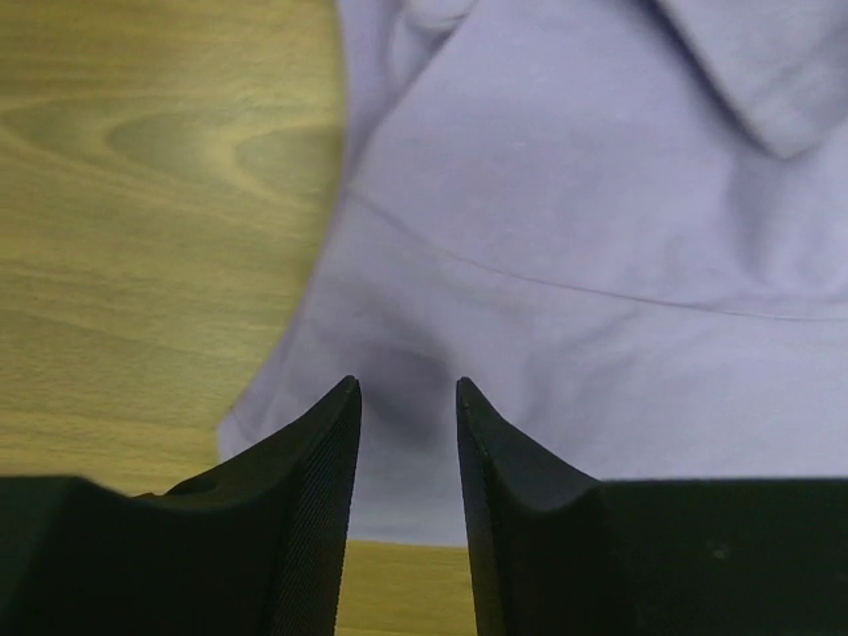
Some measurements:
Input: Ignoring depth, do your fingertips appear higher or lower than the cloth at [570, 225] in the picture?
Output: lower
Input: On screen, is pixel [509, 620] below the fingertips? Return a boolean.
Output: true
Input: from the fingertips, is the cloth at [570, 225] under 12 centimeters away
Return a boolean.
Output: true
